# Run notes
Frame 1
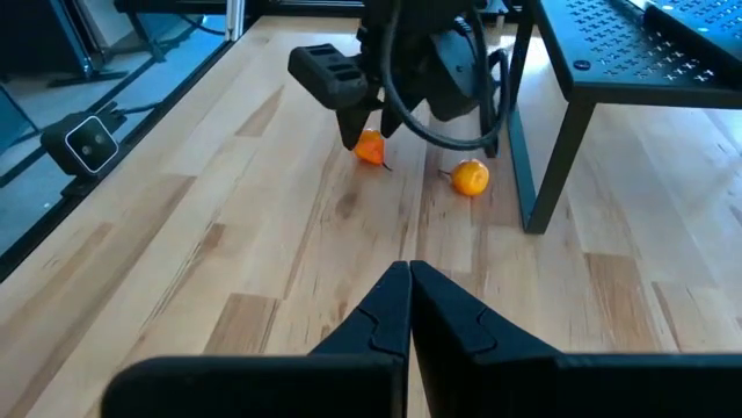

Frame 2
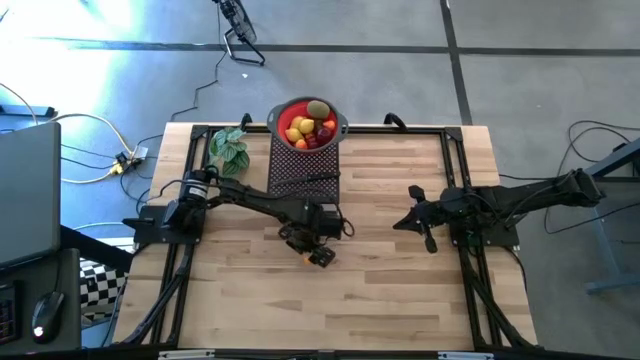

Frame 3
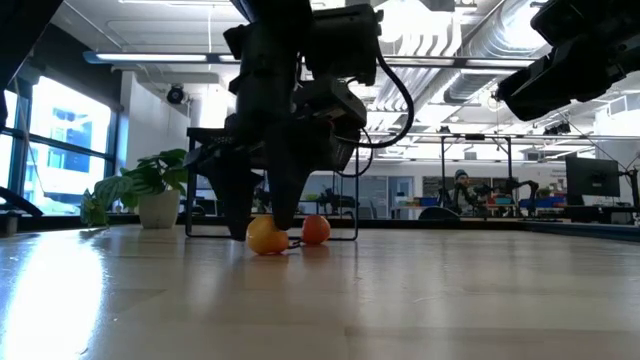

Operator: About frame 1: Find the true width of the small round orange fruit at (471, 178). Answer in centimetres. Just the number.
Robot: 3.4
